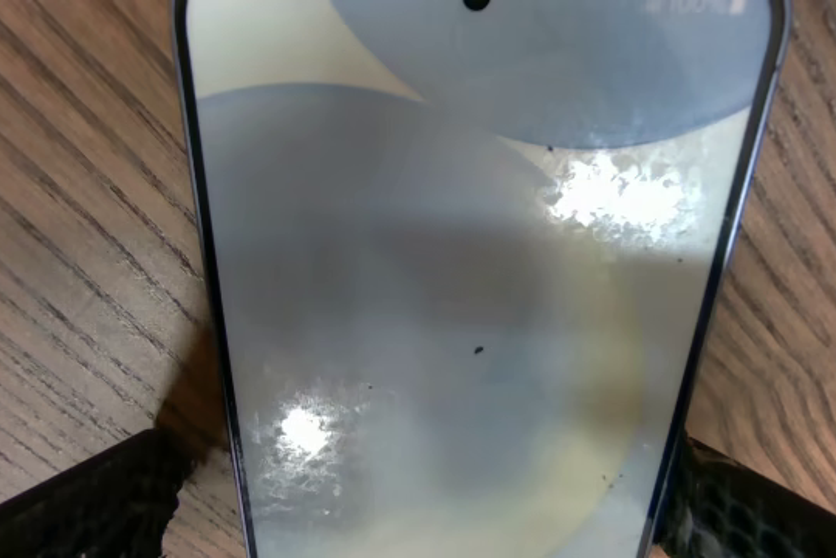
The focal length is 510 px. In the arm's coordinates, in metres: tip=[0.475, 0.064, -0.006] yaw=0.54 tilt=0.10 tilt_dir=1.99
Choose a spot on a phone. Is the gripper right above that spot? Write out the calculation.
Phone: at (466, 279)
Spot straight below the gripper: (416, 457)
Error right in the image ≈ 0.008 m
Error up in the image ≈ 0.037 m
Image right, in the arm's axes = (cos(yaw), sin(yaw)) = (cos(0.54), sin(0.54)) = (0.858, 0.514)
Image up, in the arm's axes = (-sin(yaw), cos(yaw)) = (-0.514, 0.858)
Move = error right * image right + error up * image up = 0.008 * (0.858, 0.514) + 0.037 * (-0.514, 0.858) = (-0.012, 0.036) m
New position = tip + move = (0.475, 0.064) + (-0.012, 0.036) = (0.463, 0.100) m
Distance to move = sqrt((-0.012)^2 + 0.036^2) = 0.038 m
Lined up (within 0.02 m)? 0.038 >= 0.02, so no
